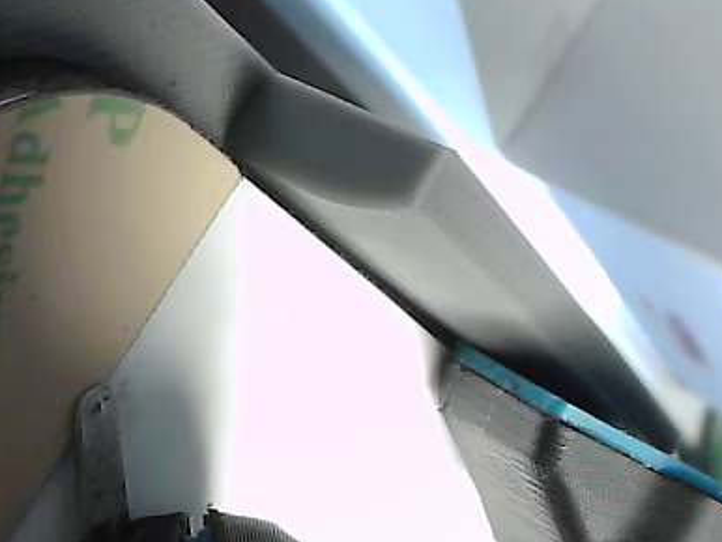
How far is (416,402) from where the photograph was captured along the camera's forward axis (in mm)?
150

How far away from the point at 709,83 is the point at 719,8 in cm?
2.3

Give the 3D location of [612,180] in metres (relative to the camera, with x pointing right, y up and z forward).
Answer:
(0.062, 0.022, 0.312)

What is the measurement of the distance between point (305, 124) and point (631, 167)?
209 mm

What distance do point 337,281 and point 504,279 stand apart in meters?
0.017

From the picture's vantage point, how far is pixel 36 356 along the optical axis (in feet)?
0.334

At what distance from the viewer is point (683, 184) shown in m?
0.303

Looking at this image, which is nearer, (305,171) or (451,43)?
(305,171)

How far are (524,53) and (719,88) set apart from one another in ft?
0.165

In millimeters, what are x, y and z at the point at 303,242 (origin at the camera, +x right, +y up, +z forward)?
(-5, 3, 123)

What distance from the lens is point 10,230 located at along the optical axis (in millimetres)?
94

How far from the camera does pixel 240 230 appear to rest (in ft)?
0.379

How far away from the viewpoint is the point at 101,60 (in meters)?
0.104

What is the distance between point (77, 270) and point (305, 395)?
0.127ft

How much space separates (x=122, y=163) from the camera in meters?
0.100

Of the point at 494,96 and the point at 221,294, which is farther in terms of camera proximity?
the point at 494,96

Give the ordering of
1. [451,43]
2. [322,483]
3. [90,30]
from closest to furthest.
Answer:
[90,30] < [322,483] < [451,43]

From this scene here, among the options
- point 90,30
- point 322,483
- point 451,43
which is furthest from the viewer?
point 451,43

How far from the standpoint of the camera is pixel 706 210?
299mm

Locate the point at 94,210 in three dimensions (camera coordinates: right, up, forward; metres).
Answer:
(-0.021, 0.005, 0.100)

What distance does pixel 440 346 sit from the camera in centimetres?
14.9

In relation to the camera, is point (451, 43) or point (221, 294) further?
point (451, 43)
